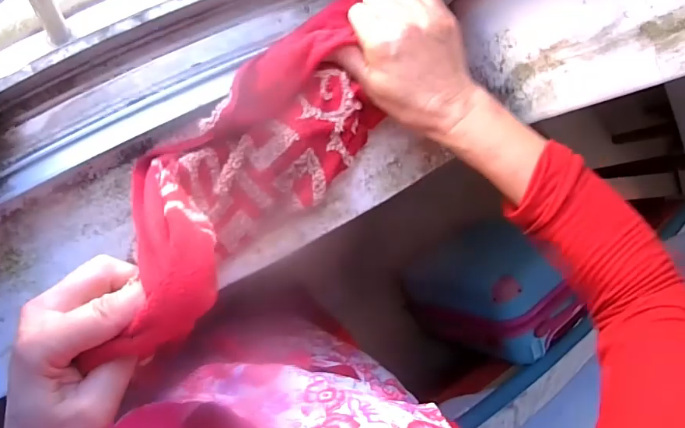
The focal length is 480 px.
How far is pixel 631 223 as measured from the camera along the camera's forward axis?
303 mm

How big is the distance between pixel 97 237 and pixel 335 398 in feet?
0.684

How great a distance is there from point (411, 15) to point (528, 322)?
80.9 cm

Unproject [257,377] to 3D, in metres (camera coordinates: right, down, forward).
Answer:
(-0.054, 0.110, 0.304)

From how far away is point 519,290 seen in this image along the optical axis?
3.161 ft

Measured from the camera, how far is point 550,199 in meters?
0.314

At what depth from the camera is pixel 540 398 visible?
971mm

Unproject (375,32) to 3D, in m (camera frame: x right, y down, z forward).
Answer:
(0.026, -0.130, 0.329)

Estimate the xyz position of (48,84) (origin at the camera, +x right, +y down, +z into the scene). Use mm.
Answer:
(-209, -92, 288)

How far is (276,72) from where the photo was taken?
0.330 m

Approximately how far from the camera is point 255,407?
0.267 meters

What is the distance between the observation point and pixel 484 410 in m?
0.965

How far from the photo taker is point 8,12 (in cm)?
126.2

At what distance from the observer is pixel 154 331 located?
19.9 cm
